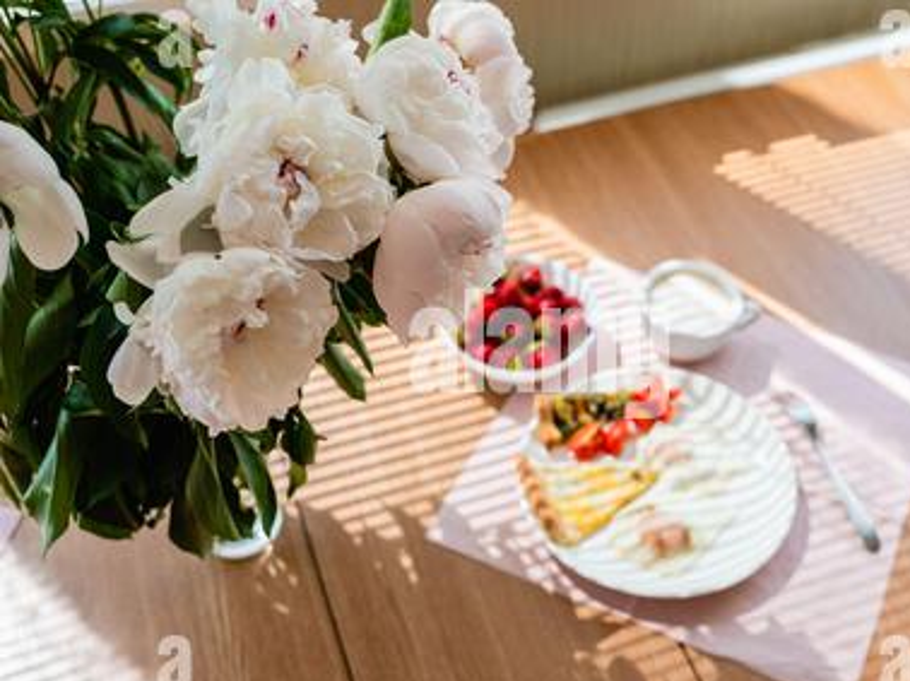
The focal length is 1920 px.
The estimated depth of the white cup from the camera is 185 cm.
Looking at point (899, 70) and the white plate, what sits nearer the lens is the white plate.
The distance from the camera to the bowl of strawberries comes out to 182 cm.
